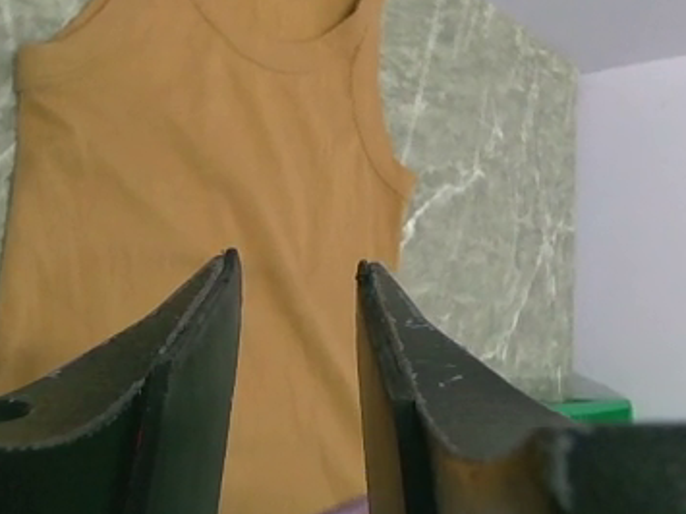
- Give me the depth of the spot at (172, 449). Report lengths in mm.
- That's 85 millimeters.
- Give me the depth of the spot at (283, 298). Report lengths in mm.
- That's 562 millimeters.
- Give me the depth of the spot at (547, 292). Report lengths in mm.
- That's 919 millimeters.
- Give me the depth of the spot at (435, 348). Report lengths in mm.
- That's 99 millimeters.
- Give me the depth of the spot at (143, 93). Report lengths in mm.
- That's 469 millimeters.
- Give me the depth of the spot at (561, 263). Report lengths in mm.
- That's 951 millimeters.
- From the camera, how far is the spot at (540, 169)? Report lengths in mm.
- Estimated at 909 millimeters.
